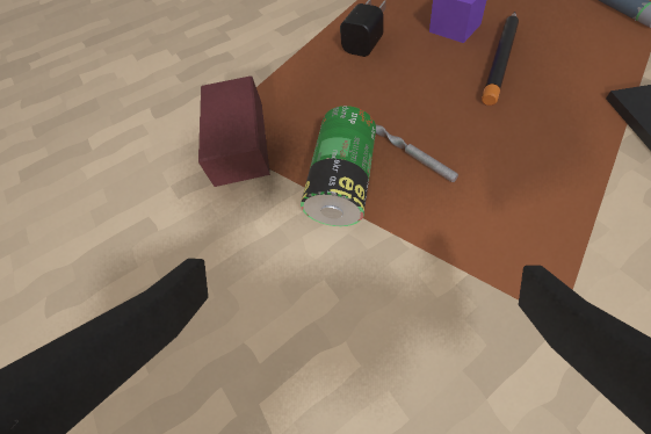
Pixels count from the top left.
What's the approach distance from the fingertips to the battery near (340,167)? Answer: 6.3 centimeters
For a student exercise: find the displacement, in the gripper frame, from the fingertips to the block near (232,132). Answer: left: 7.6 centimeters, then up: 4.4 centimeters, then forward: 9.4 centimeters
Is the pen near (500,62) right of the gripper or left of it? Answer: right
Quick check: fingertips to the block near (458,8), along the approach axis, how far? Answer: 18.3 centimeters
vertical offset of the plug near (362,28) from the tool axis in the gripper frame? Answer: up: 11.3 centimeters
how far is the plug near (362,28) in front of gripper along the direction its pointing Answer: 17.2 centimeters
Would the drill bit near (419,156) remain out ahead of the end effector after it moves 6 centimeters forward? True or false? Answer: true
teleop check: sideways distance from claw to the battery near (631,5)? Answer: right: 20.9 centimeters
